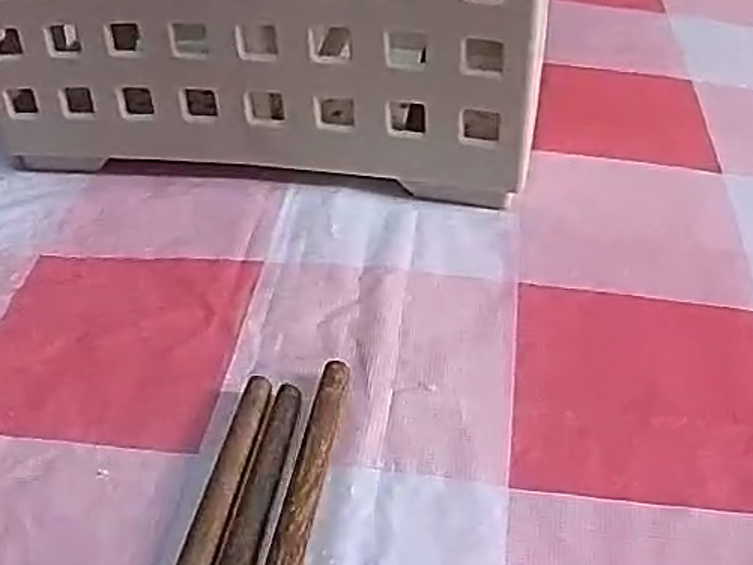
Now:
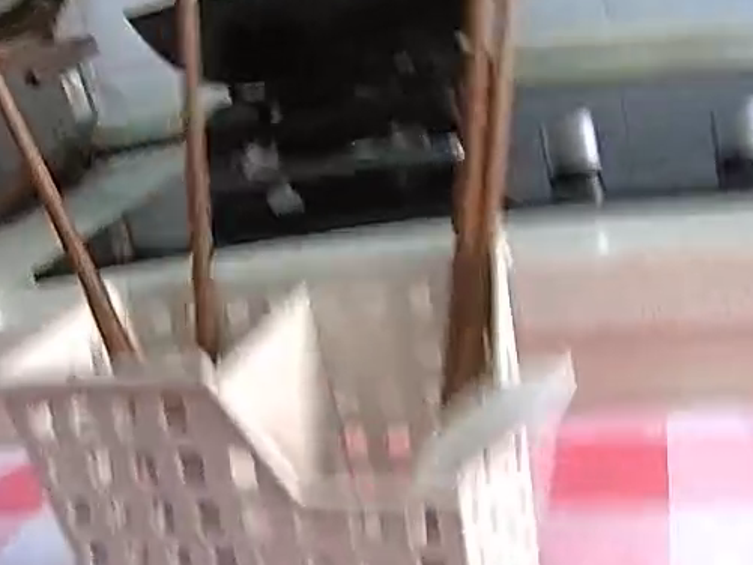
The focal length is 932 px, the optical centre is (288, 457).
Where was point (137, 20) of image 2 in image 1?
out of view
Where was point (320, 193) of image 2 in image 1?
out of view
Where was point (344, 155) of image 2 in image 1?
out of view
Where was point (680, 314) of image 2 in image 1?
out of view
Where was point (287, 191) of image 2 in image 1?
out of view
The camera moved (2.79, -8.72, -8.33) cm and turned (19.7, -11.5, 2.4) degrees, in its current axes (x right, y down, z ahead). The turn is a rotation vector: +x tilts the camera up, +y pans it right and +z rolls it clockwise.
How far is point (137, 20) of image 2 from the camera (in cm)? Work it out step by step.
In image 1: out of view, so can't triangulate
Depth by eye ≈ 65.3 cm
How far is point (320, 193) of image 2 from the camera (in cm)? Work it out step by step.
In image 1: out of view, so can't triangulate
Depth by eye ≈ 61.0 cm
